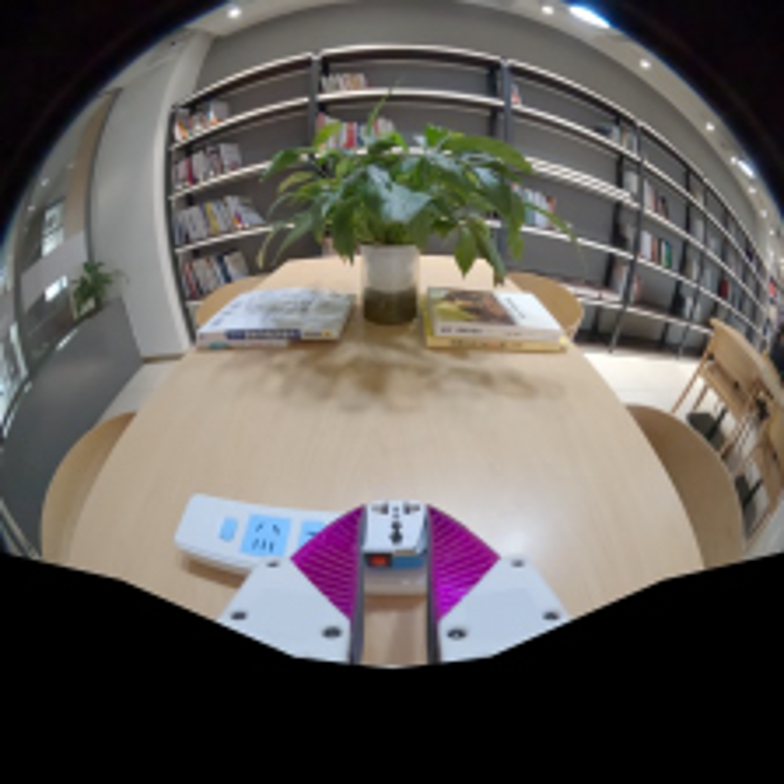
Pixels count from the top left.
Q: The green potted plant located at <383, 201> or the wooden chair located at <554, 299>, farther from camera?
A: The wooden chair
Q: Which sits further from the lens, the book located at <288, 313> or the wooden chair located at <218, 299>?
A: The wooden chair
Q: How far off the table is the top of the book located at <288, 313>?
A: 36 mm
